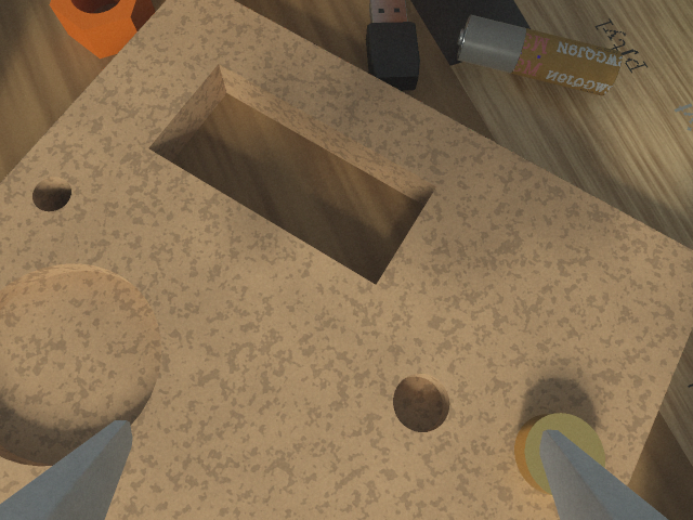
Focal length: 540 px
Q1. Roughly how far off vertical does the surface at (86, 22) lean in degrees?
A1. 90°.

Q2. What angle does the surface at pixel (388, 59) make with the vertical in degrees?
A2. 88°.

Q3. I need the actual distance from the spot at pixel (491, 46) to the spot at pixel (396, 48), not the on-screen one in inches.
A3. 1.2in.

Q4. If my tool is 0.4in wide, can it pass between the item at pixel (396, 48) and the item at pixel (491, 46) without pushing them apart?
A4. Yep.

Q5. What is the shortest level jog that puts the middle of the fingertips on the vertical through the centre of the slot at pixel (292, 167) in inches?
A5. 2.9in.

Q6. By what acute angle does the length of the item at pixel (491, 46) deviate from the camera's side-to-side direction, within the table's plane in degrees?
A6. 15°.

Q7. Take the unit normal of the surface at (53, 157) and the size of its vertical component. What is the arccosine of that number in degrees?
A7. 0°.

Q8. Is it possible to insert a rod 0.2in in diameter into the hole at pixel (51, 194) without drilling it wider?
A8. Yep.

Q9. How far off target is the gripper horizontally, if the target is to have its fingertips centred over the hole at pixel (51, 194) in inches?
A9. 3.9in.

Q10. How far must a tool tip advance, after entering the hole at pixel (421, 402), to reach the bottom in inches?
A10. 0.3in.

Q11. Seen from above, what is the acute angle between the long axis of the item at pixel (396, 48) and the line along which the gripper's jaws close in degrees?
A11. 85°.

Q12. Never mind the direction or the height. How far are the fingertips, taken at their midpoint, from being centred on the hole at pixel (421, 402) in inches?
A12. 0.9in.

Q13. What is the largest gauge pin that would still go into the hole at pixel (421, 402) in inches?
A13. 0.6in.

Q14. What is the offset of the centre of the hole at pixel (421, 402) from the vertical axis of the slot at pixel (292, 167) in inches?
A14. 2.9in.

